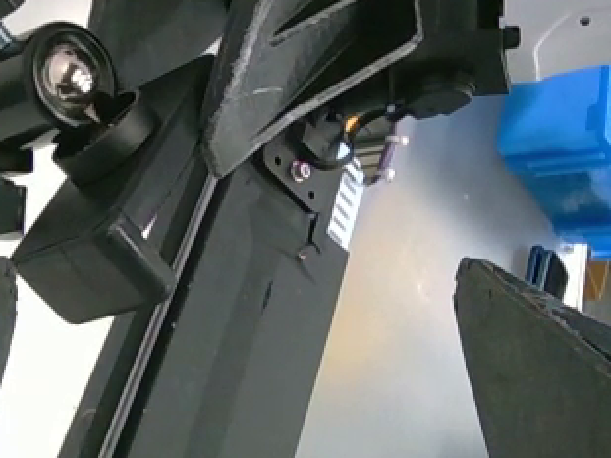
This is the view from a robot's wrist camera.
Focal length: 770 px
[request] What's the depth to pixel (338, 79)?
A) 0.14 m
B) 0.22 m
[reply] B
[request] Estimate how far pixel (401, 386) lies from pixel (303, 309) in the physical scene.
A) 0.07 m
B) 0.28 m
C) 0.14 m
D) 0.04 m
[reply] C
[request] How far is pixel (59, 67) from me, looking through this camera?
A) 0.18 m
B) 0.31 m
[reply] A
[request] How far back from the lens is pixel (329, 313)?
A) 0.53 m
B) 0.33 m
[reply] A
[request] Need the closer of pixel (474, 201) and pixel (303, 309) to the camera.
A) pixel (303, 309)
B) pixel (474, 201)
[reply] A
